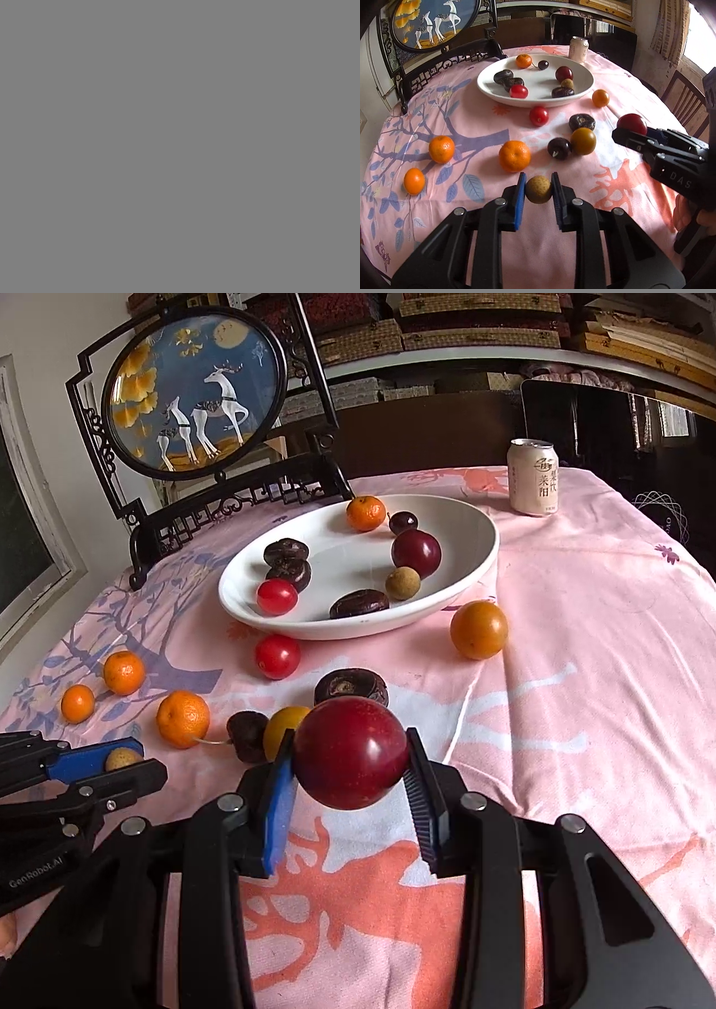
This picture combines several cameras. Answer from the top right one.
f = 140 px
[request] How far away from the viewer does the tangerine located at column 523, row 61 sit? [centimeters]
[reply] Looks like 31.8 centimeters.
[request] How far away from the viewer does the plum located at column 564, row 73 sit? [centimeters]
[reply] Looks like 26.1 centimeters.
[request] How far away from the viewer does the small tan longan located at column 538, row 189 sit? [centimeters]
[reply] Looks like 9.9 centimeters.
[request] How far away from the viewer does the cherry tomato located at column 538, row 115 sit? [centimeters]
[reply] Looks like 19.8 centimeters.
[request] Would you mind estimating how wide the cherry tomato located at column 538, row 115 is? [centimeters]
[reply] Maybe 2.9 centimeters.
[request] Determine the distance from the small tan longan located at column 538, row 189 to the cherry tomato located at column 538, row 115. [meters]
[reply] That's roughly 0.124 meters.
